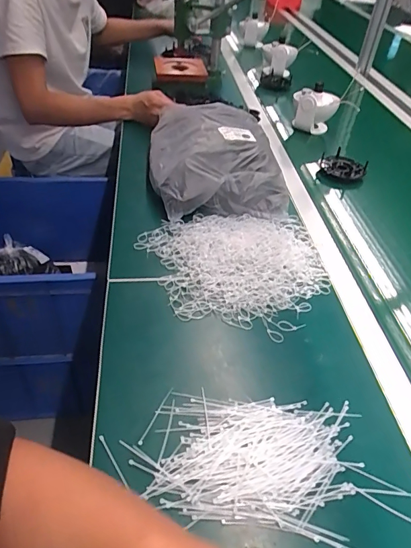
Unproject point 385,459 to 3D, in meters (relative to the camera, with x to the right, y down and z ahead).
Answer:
(0.195, 0.201, 0.446)

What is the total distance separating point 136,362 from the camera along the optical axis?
0.519 m

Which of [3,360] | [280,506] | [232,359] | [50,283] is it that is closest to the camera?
[280,506]

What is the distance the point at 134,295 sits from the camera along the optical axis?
610 millimetres

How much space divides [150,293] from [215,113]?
0.503 meters

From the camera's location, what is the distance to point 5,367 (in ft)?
3.455

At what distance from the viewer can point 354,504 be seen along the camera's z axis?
411mm

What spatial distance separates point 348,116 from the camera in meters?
1.084

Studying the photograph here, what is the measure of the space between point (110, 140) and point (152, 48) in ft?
1.634

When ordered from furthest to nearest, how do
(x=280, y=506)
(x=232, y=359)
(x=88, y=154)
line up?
(x=88, y=154) → (x=232, y=359) → (x=280, y=506)

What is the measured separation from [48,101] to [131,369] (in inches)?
32.20

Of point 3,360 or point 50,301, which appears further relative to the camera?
point 3,360

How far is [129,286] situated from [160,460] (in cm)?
27.3

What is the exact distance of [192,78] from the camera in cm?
127.2

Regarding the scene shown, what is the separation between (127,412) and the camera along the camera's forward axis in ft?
1.533

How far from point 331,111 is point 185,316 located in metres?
0.789

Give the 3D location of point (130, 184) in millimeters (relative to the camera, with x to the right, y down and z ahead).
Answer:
(-156, -187, 864)

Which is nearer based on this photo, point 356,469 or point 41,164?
point 356,469

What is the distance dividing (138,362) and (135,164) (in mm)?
523

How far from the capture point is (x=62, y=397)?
109.8cm

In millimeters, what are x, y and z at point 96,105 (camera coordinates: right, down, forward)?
(-271, -419, 1033)

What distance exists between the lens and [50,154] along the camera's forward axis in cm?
130.7

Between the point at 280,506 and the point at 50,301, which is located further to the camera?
the point at 50,301
